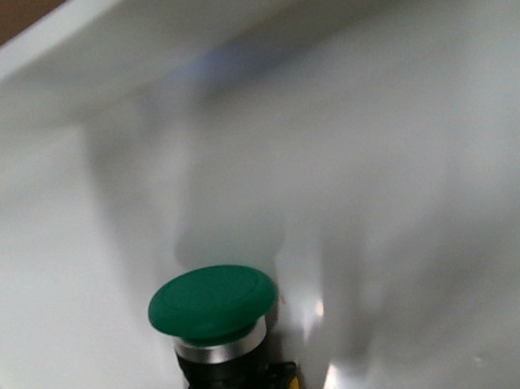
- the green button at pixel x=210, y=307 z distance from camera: 12.4 cm.
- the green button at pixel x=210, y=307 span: 3.8 cm.
